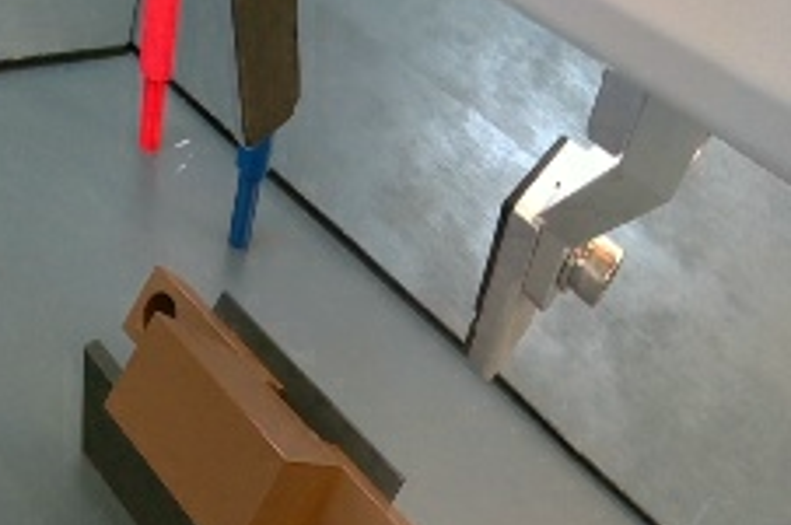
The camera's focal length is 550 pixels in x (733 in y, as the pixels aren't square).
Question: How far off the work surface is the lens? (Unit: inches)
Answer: The camera is at 8.5 inches.

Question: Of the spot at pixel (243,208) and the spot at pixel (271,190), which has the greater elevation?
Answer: The spot at pixel (243,208) is higher.

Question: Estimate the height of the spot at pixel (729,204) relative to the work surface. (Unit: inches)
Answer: Its height is 4.9 inches.

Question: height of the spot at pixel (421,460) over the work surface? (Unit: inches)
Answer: It's 0.0 inches up.

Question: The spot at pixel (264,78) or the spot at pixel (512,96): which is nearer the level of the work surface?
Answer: It's the spot at pixel (512,96).

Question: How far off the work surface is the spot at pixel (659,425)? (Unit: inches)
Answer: It's 1.4 inches up.

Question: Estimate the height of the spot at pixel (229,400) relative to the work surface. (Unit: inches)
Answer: It's 3.6 inches up.

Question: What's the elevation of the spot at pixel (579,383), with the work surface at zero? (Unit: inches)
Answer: Its height is 1.1 inches.

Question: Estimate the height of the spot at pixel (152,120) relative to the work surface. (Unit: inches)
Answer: It's 0.7 inches up.

